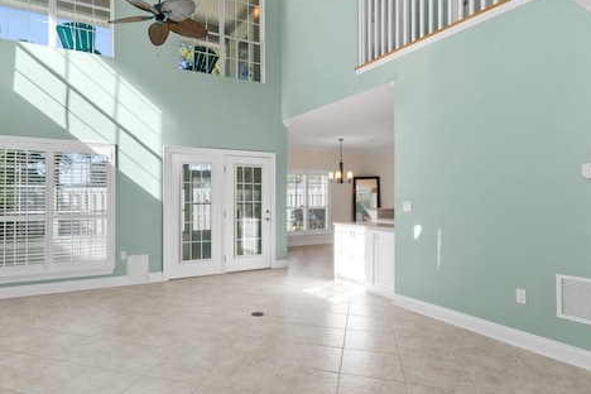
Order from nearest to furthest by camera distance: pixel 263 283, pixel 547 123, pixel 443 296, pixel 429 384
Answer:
pixel 429 384 → pixel 547 123 → pixel 443 296 → pixel 263 283

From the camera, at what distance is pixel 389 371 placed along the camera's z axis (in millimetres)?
2698

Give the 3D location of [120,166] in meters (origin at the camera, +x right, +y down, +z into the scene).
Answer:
(-2.52, -0.45, 4.95)

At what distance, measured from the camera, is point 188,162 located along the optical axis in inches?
218

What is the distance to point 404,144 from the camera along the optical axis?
4.28 meters

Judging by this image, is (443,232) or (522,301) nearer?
(522,301)

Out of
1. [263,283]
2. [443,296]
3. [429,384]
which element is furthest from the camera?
[263,283]

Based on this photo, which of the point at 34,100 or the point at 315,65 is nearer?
the point at 34,100

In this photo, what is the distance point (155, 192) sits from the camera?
17.1 ft

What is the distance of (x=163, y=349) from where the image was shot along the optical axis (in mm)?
2930

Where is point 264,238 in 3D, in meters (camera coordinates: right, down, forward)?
(-0.57, 0.72, 6.33)

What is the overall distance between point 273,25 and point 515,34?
13.8 ft

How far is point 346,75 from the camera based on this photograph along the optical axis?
4.95 m

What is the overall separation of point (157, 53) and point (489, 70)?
4.33m

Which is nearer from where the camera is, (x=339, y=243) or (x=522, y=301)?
(x=522, y=301)

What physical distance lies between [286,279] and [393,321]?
2115 mm

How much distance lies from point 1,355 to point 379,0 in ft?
18.3

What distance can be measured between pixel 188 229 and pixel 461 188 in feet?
12.6

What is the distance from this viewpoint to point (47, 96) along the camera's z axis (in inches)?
174

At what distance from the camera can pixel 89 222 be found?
15.4 feet

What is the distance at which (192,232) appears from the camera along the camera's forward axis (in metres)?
5.58

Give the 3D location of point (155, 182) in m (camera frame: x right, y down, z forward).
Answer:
(-2.10, -0.22, 5.22)

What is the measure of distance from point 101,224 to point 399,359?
161 inches
